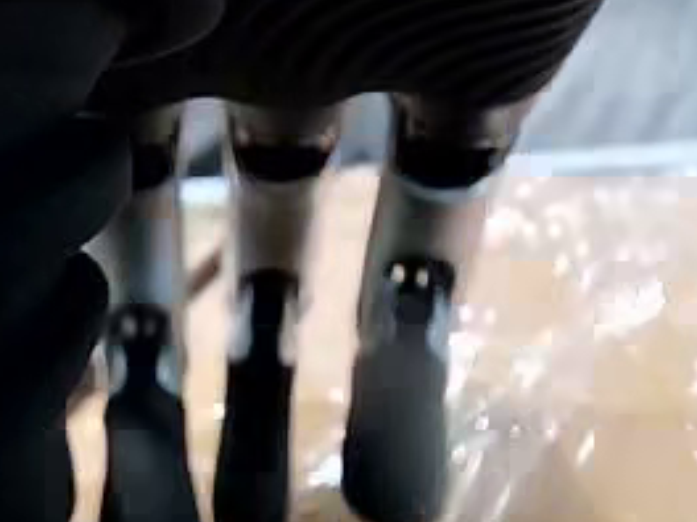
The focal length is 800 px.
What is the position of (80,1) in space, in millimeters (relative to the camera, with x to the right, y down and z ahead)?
(-16, -16, 50)

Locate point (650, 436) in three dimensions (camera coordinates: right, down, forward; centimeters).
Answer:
(4.7, 2.9, 13.9)

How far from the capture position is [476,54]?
0.078 metres

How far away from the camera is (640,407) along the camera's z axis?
0.472ft

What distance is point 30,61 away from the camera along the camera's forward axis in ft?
0.161

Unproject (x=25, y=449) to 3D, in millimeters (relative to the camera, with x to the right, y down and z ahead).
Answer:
(-25, 14, 58)

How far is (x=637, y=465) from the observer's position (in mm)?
135

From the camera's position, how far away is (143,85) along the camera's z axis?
0.241 ft

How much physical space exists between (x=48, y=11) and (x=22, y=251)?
15mm

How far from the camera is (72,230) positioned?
0.184 feet

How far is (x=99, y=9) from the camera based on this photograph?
5.2cm

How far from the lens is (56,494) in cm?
6.3

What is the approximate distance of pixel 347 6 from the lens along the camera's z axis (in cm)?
7.0
